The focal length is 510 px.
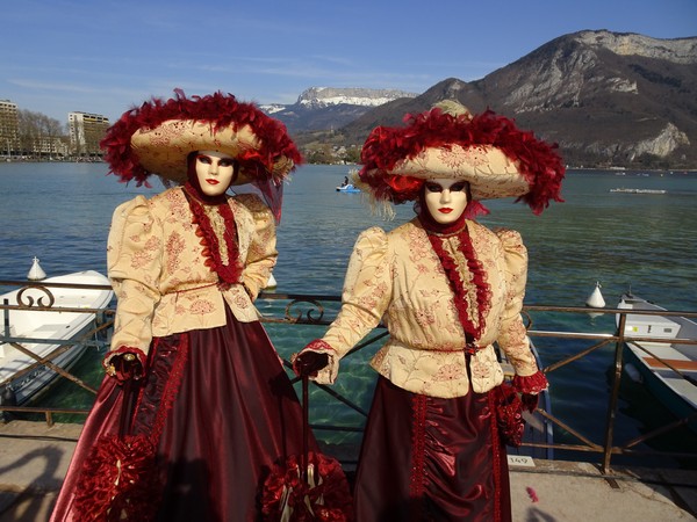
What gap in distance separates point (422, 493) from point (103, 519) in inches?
50.9

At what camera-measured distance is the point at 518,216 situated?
3922 centimetres

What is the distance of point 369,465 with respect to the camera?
2227mm

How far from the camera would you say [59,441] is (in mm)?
3541

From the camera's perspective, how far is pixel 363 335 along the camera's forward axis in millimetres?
2217

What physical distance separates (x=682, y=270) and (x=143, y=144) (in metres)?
26.0

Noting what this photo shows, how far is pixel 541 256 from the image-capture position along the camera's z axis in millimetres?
24750

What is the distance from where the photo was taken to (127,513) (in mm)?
2057

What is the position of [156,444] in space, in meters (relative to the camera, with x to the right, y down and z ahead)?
(-0.84, 0.80, 2.21)

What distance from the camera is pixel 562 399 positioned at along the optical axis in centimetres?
1066

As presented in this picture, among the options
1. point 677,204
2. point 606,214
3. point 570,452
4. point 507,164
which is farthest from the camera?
point 677,204

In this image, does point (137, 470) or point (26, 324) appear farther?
point (26, 324)

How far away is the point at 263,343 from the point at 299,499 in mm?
721

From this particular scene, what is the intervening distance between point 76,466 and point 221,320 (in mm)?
896

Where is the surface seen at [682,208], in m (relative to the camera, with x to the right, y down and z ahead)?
(33.20, -5.25, 50.22)

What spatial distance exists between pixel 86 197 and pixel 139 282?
48.2 meters

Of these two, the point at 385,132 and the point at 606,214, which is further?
the point at 606,214

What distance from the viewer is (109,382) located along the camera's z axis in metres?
2.30

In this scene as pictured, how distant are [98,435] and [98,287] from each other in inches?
52.8

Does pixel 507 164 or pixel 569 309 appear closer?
pixel 507 164

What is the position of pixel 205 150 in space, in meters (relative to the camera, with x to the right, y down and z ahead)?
(-0.69, -0.53, 2.42)

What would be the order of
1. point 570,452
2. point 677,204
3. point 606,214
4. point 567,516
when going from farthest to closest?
1. point 677,204
2. point 606,214
3. point 570,452
4. point 567,516

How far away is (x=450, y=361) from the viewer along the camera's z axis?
215 centimetres
